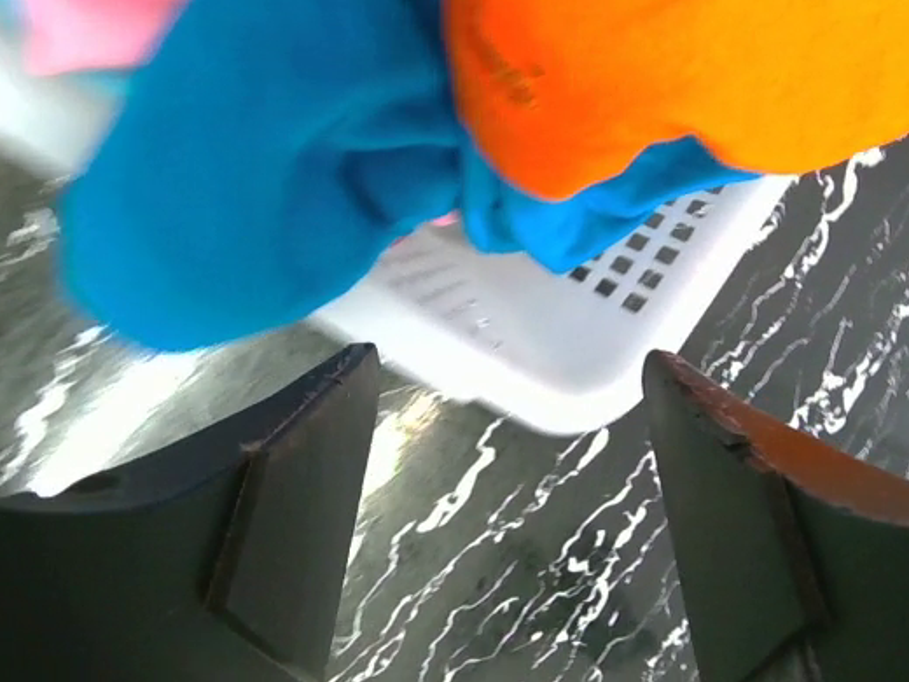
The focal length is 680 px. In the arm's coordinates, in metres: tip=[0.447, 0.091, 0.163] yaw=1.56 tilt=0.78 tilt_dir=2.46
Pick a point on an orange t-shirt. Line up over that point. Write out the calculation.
Orange t-shirt: at (775, 2)
Where the gripper would land: (425, 300)
Offset right in the picture ≈ 0.058 m
Offset up in the picture ≈ 0.075 m
Picture right, in the arm's axes = (cos(yaw), sin(yaw)) = (cos(1.56), sin(1.56)) = (0.011, 1.000)
Picture up, in the arm's axes = (-sin(yaw), cos(yaw)) = (-1.000, 0.011)
Move = offset right * picture right + offset up * picture up = 0.058 * (0.011, 1.000) + 0.075 * (-1.000, 0.011) = (-0.074, 0.059) m
Target = tip + move = (0.447, 0.091) + (-0.074, 0.059) = (0.373, 0.150) m
Length of the move = sqrt((-0.074)^2 + 0.059^2) = 0.095 m
Lined up to begin with (within 0.02 m)? 0.095 >= 0.02, so no
